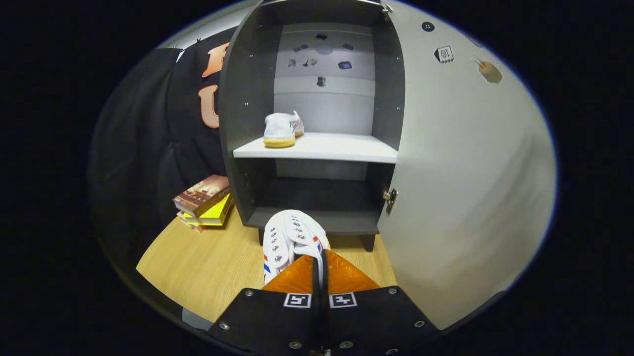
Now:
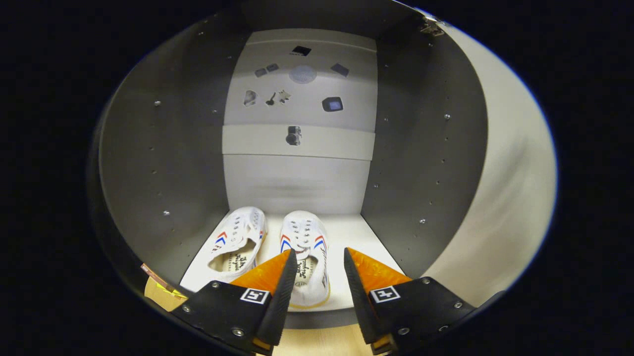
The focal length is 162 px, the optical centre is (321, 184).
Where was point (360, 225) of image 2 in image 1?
[370, 136]
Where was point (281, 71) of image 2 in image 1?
[310, 48]
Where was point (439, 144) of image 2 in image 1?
[395, 71]
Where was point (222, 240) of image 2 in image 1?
[276, 127]
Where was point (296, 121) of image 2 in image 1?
[322, 74]
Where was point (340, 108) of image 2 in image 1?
[349, 67]
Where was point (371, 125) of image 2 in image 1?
[372, 76]
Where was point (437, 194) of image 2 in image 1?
[398, 93]
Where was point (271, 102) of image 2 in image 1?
[306, 64]
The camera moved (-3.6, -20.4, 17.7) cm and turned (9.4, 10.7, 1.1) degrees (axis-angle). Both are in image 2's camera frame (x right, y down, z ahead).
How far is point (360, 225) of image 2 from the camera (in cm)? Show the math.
Match in image 1: (370, 136)
Lens distortion: too large to triangulate
Depth ≈ 36.2 cm
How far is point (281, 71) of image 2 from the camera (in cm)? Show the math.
Match in image 1: (310, 48)
Lens distortion: too large to triangulate
Depth ≈ 27.2 cm
